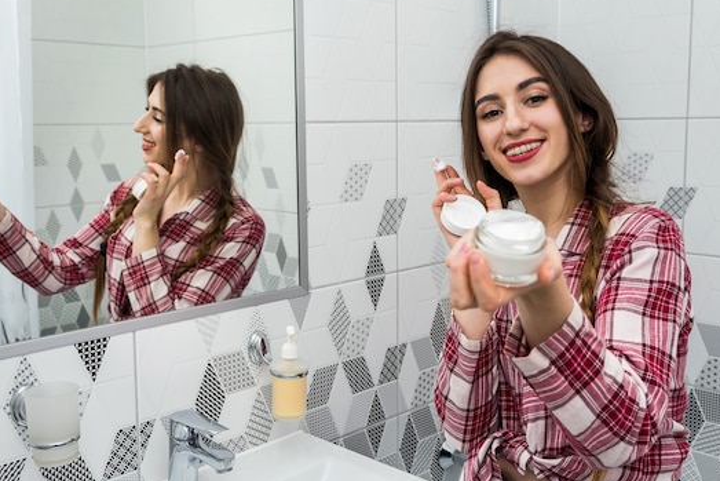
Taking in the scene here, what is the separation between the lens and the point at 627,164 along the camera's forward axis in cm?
204

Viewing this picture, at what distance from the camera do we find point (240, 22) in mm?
1434

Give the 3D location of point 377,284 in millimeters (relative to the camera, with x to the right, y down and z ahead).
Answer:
(38, 94, 1737)

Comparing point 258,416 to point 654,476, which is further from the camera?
point 258,416

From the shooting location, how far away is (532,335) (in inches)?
36.1

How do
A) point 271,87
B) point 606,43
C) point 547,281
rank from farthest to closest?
point 606,43 → point 271,87 → point 547,281

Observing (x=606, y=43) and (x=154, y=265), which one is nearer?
(x=154, y=265)

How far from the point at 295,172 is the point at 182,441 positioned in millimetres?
528

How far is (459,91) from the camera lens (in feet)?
6.16

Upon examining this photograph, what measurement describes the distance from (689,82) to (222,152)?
3.75 ft

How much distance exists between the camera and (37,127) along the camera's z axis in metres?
1.18

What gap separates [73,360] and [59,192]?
0.26 metres

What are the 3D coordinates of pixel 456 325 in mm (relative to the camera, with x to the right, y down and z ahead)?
(153, 136, 1298)

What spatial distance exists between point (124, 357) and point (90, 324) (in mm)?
79

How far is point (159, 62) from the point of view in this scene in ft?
4.30

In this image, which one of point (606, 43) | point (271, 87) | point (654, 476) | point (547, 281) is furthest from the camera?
point (606, 43)

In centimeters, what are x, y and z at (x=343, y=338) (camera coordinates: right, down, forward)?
(-3, 20, 167)

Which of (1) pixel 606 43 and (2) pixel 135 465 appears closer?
(2) pixel 135 465

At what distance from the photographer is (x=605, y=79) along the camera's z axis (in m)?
2.07

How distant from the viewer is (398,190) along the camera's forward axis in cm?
176

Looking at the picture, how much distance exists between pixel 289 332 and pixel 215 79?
1.52ft

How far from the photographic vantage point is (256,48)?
1.46 m

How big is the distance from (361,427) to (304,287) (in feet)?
1.20
